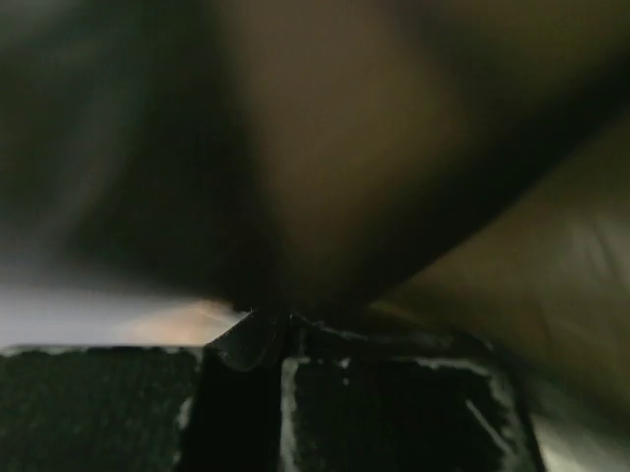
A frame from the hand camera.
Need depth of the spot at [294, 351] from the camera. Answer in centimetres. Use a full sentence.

The spot at [294, 351] lies at roughly 7.8 cm from the camera.

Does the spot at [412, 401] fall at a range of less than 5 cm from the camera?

yes

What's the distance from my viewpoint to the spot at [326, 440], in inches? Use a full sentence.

From where the picture was taken, the spot at [326, 440] is about 1.2 in away.

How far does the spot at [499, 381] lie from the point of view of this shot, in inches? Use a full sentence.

From the viewpoint of this photo, the spot at [499, 381] is 1.3 in away.

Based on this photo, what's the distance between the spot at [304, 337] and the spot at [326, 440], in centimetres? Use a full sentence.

In the real scene, the spot at [304, 337] and the spot at [326, 440] are separated by 5.8 cm, point to point.

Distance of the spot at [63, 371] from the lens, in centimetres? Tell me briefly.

The spot at [63, 371] is at a depth of 3.3 cm.

